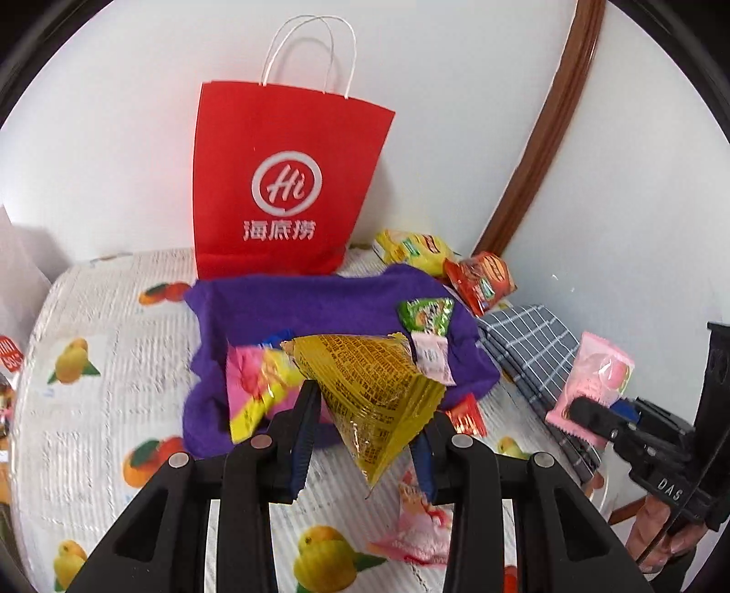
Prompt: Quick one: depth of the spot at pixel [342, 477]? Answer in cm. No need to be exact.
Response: about 23 centimetres

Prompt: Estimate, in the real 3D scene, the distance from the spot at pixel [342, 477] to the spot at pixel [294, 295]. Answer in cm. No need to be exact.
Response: about 23 centimetres

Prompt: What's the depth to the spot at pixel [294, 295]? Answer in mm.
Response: about 362 millimetres

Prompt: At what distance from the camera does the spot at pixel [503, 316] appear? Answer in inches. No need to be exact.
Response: about 18 inches

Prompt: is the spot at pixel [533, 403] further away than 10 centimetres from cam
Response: yep

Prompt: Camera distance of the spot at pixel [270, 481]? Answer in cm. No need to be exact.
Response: about 7 centimetres

